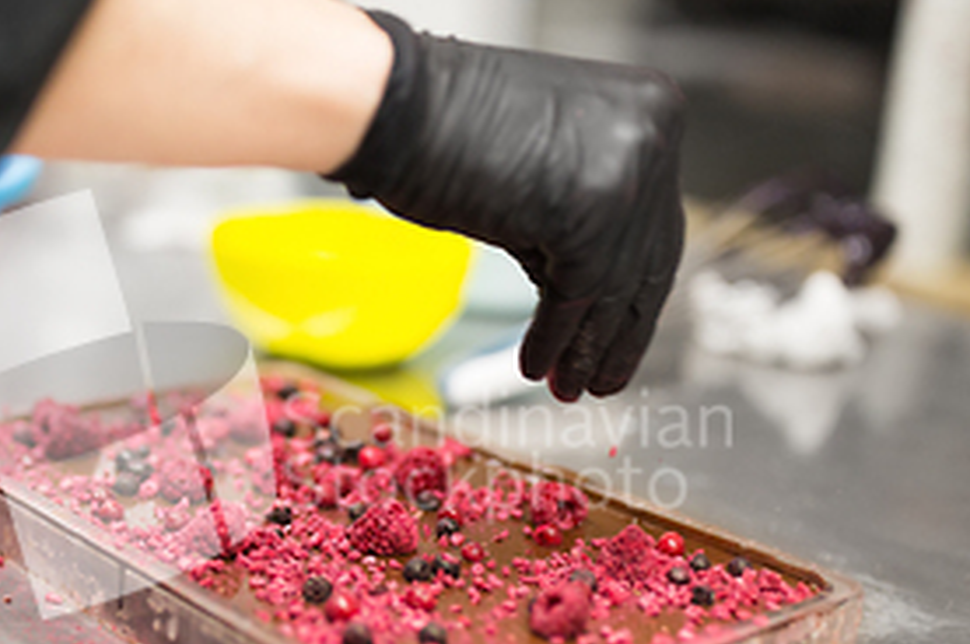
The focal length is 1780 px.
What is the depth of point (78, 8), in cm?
52.9
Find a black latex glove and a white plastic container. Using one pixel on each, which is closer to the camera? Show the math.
Black latex glove: pixel (541, 187), depth ≈ 58.8 cm
White plastic container: pixel (940, 82), depth ≈ 119.3 cm
Comparison: 58.8 < 119.3
Closer: black latex glove
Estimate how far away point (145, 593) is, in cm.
57.4
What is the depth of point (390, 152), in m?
0.581
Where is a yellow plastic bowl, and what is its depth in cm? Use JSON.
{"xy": [337, 281], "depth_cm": 81.4}
